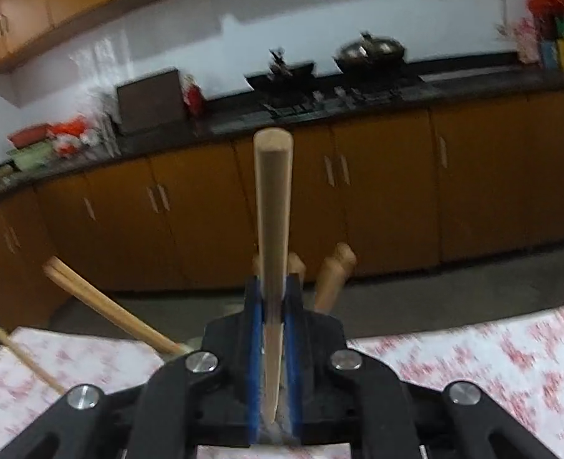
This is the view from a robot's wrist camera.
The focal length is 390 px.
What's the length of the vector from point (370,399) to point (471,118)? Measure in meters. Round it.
1.5 metres
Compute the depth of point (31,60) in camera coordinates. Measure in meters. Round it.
2.0 metres
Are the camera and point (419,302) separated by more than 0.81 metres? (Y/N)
Y
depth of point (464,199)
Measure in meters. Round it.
1.4 metres
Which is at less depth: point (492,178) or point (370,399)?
point (370,399)
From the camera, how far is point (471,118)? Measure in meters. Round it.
1.3 metres
